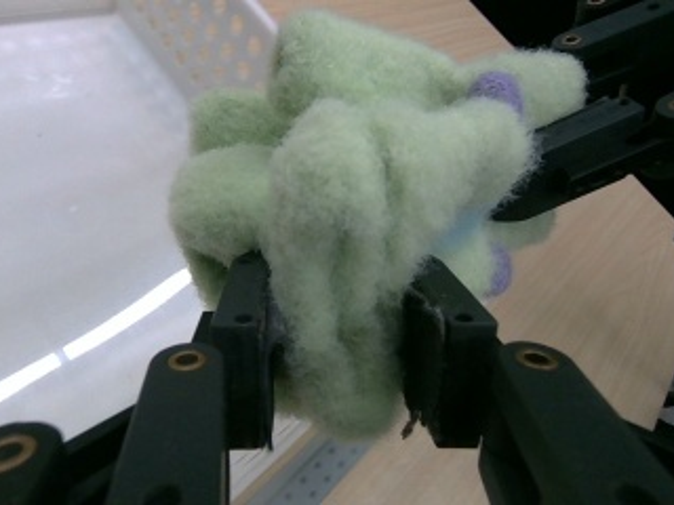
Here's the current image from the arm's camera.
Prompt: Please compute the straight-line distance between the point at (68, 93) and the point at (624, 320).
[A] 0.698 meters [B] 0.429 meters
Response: [B] 0.429 meters

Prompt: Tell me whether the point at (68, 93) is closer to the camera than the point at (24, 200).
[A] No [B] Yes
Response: [A] No

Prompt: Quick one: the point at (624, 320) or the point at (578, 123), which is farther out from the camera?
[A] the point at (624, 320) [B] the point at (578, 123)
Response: [A] the point at (624, 320)

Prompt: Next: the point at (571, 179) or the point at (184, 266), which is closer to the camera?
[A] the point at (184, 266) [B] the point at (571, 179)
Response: [B] the point at (571, 179)

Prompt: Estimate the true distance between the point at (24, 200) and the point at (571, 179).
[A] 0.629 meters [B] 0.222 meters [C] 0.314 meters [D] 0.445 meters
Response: [B] 0.222 meters

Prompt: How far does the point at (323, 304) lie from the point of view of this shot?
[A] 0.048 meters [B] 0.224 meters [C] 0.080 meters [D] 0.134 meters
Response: [C] 0.080 meters

